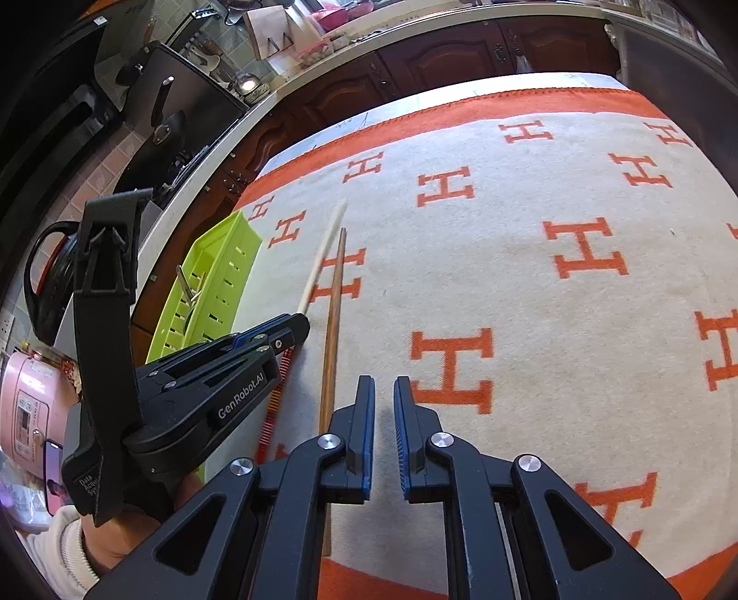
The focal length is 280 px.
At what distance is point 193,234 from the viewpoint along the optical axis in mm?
476

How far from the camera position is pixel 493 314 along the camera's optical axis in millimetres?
145

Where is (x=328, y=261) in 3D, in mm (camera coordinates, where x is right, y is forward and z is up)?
(-44, 228, 46)

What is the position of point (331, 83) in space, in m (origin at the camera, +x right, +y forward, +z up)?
(-0.156, 0.648, 0.727)

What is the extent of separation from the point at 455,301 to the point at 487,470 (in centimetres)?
10.3

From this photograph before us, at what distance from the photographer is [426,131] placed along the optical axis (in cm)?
26.5

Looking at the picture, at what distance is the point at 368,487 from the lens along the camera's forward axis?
6.6 centimetres

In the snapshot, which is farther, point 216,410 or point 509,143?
point 509,143

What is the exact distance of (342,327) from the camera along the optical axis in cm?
18.8

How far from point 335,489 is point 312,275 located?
18.7cm

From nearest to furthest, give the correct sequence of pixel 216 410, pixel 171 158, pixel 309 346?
pixel 216 410
pixel 309 346
pixel 171 158

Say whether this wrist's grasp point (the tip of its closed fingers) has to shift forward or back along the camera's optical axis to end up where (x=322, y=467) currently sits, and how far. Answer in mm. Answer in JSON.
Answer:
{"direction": "back", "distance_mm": 59}

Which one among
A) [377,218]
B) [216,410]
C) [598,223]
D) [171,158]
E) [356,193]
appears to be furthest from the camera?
[171,158]

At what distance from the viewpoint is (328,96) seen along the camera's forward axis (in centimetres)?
69.4

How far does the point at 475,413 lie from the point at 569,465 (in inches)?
2.15

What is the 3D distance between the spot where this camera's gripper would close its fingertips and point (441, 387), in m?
0.031

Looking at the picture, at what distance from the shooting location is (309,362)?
187 millimetres

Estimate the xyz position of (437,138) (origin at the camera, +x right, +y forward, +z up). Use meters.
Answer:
(0.058, 0.249, 0.185)

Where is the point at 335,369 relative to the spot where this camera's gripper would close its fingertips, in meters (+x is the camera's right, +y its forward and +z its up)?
(-0.030, 0.045, 0.003)

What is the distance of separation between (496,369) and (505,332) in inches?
0.80

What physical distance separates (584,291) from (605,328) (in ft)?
0.078

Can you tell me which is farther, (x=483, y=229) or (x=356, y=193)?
(x=356, y=193)

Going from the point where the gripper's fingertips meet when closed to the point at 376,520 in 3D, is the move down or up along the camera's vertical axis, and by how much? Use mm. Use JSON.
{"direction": "down", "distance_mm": 69}

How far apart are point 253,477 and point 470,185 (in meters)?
0.223

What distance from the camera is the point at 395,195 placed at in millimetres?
229

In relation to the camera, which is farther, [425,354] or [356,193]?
[356,193]

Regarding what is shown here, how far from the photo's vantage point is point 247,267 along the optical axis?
0.931ft
